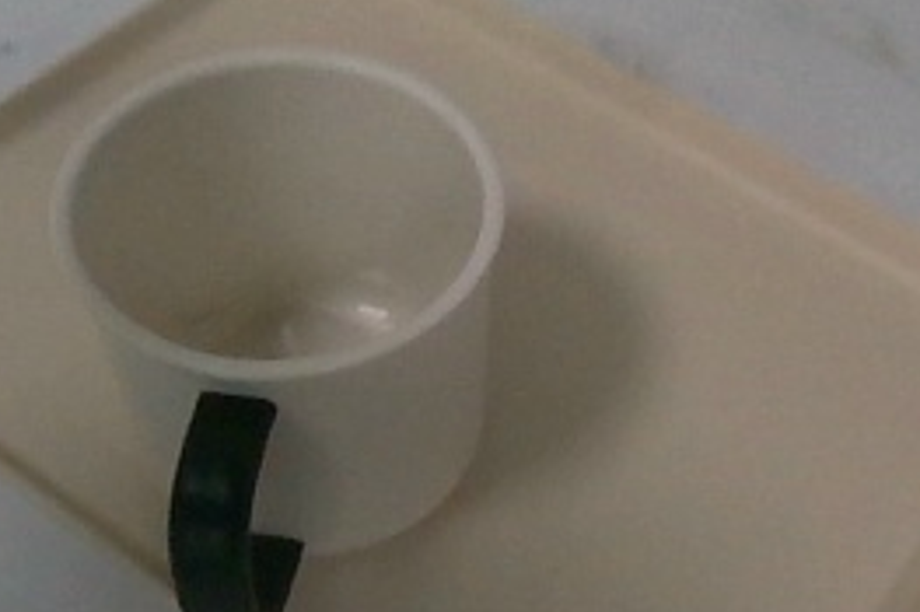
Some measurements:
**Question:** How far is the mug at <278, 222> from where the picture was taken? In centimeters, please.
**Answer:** The depth is 36.3 cm.

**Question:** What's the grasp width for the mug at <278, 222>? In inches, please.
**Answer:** 3.1 in, roughly.

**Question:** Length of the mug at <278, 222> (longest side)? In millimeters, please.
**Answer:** Around 117 mm long.

